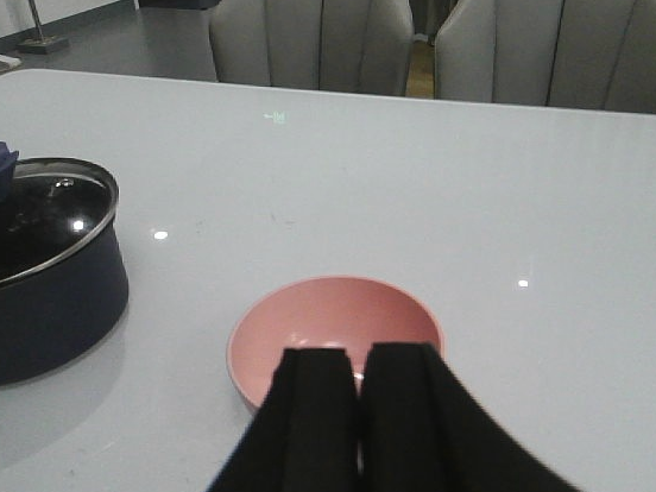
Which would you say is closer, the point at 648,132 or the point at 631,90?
the point at 648,132

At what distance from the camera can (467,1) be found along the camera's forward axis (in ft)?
3.830

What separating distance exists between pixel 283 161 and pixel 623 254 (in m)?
0.395

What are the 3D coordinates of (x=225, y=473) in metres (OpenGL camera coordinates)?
(-0.013, -0.029, -0.076)

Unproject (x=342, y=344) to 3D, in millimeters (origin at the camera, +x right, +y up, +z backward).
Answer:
(11, -70, -419)

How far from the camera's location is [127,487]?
356mm

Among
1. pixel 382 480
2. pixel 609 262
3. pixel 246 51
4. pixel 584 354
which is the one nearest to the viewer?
pixel 382 480

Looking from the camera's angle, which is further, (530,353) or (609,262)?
(609,262)

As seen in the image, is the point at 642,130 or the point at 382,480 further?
the point at 642,130

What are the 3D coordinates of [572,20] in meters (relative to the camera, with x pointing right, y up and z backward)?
(0.494, 0.455, -1.167)

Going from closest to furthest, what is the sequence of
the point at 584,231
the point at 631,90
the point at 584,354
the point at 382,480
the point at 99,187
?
the point at 382,480 → the point at 584,354 → the point at 99,187 → the point at 584,231 → the point at 631,90

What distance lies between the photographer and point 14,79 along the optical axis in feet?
3.381

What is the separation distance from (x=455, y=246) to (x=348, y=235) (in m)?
0.104

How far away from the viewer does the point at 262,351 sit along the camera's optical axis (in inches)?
15.64

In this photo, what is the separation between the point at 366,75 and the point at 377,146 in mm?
621

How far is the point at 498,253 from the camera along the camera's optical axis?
0.541 meters

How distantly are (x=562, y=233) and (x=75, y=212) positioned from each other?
1.422 feet

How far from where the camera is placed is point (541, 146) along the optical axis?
2.408ft

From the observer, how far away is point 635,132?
0.755 meters

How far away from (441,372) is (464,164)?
0.633m

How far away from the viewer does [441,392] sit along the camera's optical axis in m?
0.089

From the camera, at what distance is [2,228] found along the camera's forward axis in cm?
41.5

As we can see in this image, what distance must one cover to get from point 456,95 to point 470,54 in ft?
0.280
